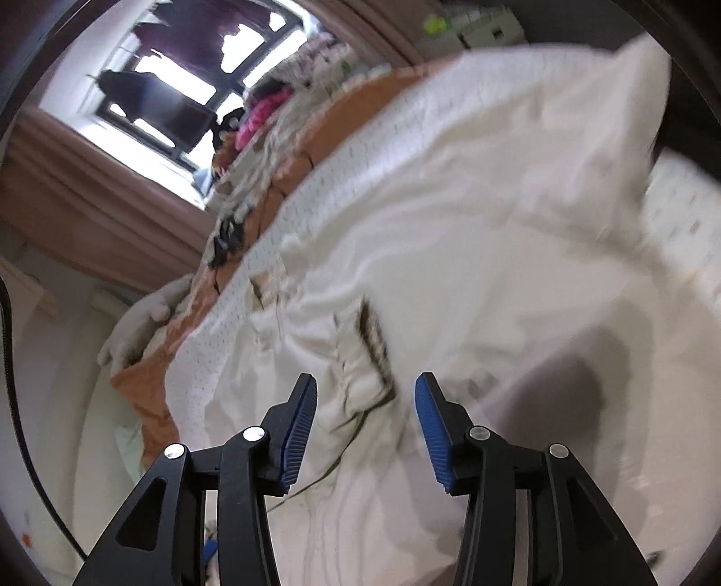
- closest to cam between the spot at pixel (350, 236) and the spot at pixel (353, 423)? Answer in a sentence.
- The nearer one is the spot at pixel (353, 423).
- The point at (140, 320) — depth (cm)? Answer in a sentence.
- It's 89.6 cm away.
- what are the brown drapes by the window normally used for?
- they're used to cover the window and block out light.
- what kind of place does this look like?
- it looks like a lived-in room inside a home, probably a bedroom.
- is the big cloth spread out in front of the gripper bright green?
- no, the big cloth in front of the gripper is white or cream.
- From this vantage point, how far off is the point at (347, 448) (cm)? Tell me briefly.
- Approximately 22.0 cm.
